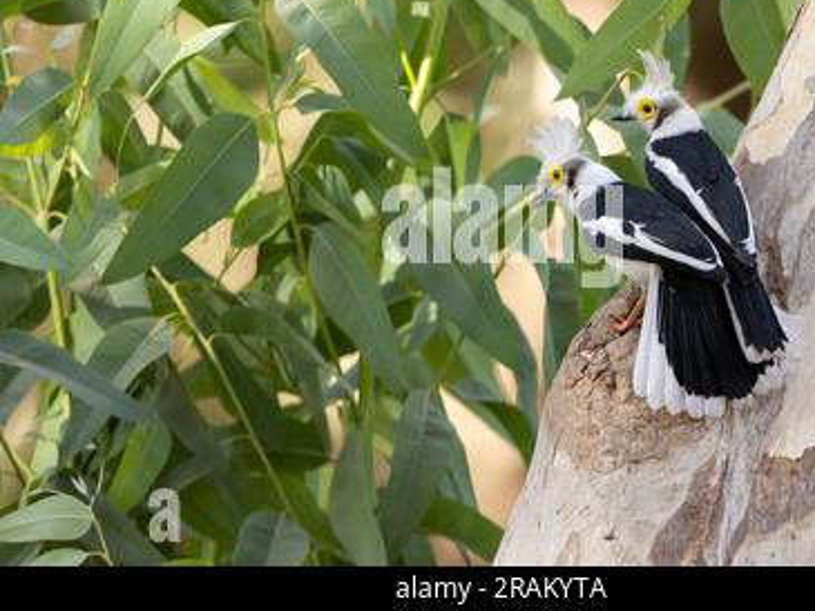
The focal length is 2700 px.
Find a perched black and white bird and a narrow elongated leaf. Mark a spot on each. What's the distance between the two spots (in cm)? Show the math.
Perched black and white bird: at (706, 201), depth ≈ 157.3 cm
Narrow elongated leaf: at (353, 61), depth ≈ 186.9 cm
Gap across the image ≈ 24.5 cm
Depth gap = 186.9 - 157.3 = 29.6 cm
Total distance = sqrt(gap across the image^2 + depth gap^2) = sqrt(24.5^2 + 29.6^2) = 38.4 cm
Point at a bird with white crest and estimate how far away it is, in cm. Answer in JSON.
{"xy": [664, 270], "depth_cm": 156.9}
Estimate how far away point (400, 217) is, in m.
2.02
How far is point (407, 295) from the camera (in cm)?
219.7
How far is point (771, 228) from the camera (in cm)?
168.3
